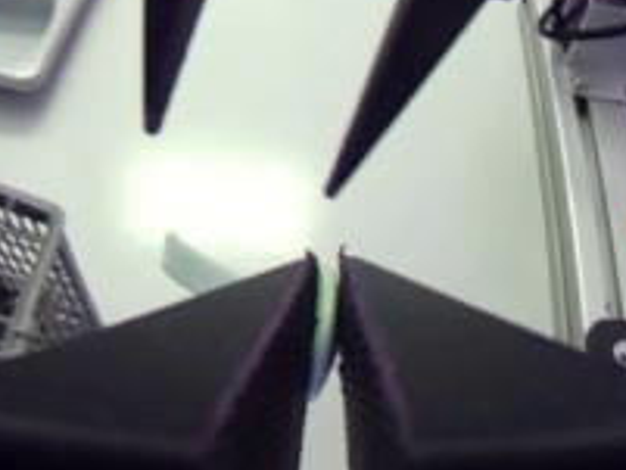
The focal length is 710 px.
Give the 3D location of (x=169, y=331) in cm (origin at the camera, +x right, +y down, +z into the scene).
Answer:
(-1.4, 1.0, 7.0)

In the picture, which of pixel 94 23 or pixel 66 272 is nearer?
pixel 66 272

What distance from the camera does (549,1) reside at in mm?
447

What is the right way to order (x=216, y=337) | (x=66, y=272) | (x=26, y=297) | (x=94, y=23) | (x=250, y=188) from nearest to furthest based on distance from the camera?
(x=216, y=337) < (x=26, y=297) < (x=66, y=272) < (x=250, y=188) < (x=94, y=23)

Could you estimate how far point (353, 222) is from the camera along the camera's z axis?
41.1cm

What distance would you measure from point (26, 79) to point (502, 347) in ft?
1.326

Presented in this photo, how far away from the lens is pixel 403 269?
0.398 meters

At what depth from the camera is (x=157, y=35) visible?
15.4 cm

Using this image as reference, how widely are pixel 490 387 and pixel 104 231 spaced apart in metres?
0.365

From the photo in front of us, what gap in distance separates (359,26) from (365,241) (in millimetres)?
176

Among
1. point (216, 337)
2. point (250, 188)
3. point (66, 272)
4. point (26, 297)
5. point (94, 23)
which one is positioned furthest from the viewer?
point (94, 23)

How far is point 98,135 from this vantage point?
1.399 ft

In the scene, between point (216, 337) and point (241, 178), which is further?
point (241, 178)

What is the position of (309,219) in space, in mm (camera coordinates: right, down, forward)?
(-2, -9, 410)

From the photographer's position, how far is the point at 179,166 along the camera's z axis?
42.1cm

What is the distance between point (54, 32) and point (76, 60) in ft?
0.110

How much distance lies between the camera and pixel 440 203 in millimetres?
422

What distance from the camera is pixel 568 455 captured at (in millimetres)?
42

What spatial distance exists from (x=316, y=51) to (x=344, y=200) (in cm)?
12.2

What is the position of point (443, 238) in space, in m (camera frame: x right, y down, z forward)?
(0.076, 0.003, 0.410)

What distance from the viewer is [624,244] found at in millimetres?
368

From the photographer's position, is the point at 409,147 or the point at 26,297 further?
the point at 409,147

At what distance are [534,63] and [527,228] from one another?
12.5 cm
